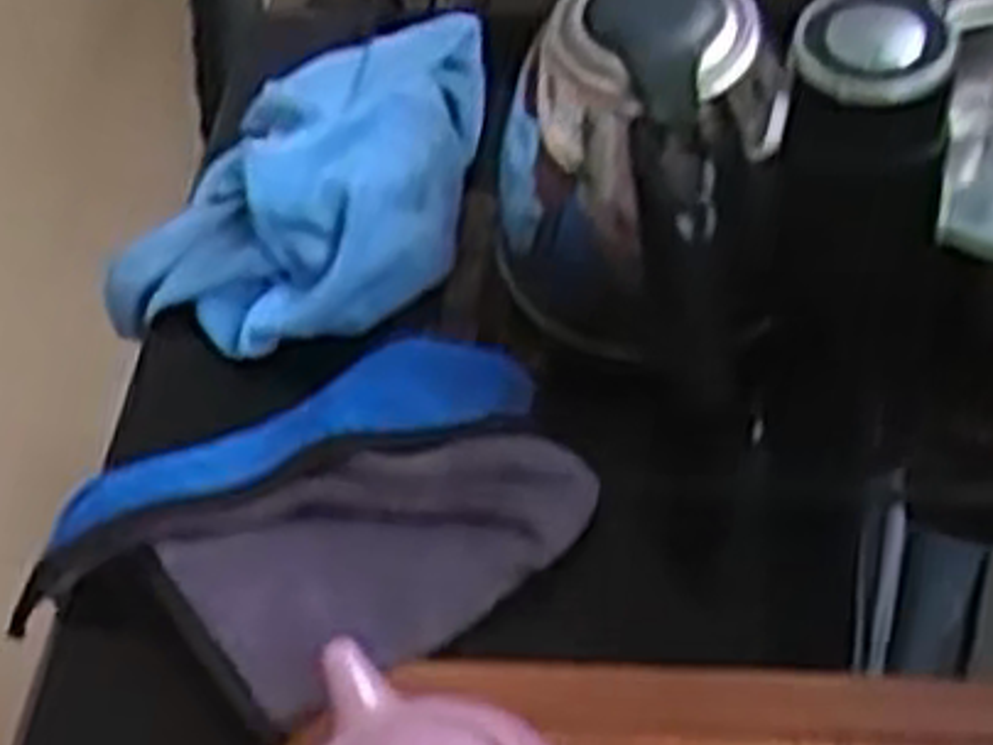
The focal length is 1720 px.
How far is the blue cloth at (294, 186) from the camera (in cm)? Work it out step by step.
Edge pixels: (105, 275), (477, 150)
Real span: about 18.6 cm
Span in the image = sqrt((477 - 105)^2 + (275 - 150)^2) = 392 px
Depth = focal length * real span / span in the image = 1720 * 18.6 / 392 = 81.6 cm
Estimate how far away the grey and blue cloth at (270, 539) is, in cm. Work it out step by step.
Edge pixels: (10, 636), (519, 365)
Real span: about 23.4 cm
Span in the image = sqrt((519 - 10)^2 + (636 - 365)^2) = 577 px
Depth = focal length * real span / span in the image = 1720 * 23.4 / 577 = 69.8 cm
